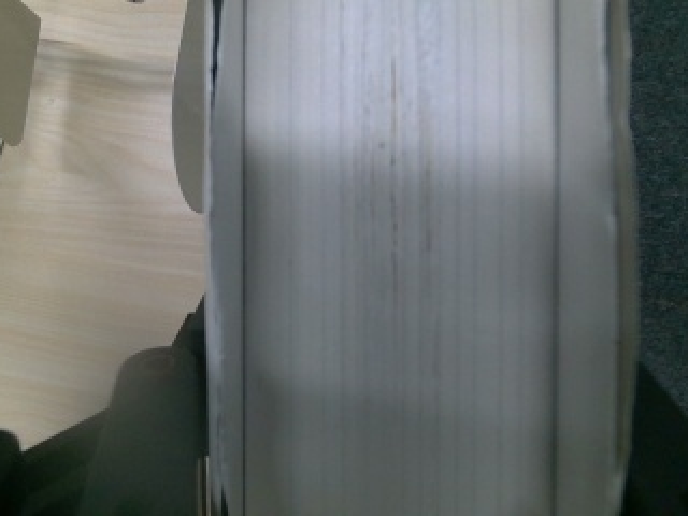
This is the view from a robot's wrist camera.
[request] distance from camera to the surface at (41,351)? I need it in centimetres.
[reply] Roughly 27.2 centimetres
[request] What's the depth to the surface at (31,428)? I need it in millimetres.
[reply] Roughly 272 millimetres
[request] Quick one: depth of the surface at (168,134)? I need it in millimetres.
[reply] Roughly 276 millimetres
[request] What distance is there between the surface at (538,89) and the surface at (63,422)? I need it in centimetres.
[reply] Roughly 31.2 centimetres
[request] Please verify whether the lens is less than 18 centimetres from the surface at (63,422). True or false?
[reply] False
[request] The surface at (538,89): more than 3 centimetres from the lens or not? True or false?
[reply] True
